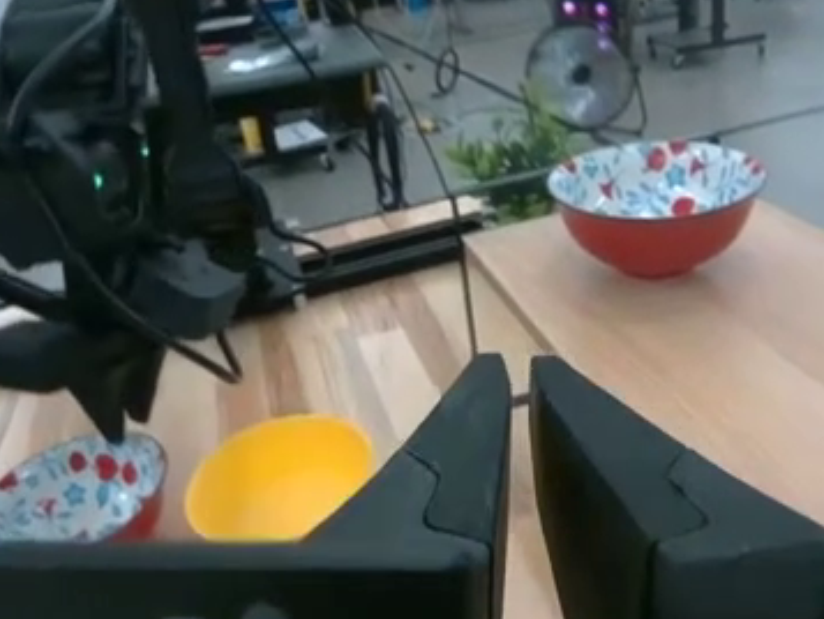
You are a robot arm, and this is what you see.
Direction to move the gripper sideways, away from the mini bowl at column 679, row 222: left.
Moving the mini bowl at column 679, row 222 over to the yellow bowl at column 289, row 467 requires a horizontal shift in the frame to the left.
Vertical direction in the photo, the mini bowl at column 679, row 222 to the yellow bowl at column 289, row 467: down.
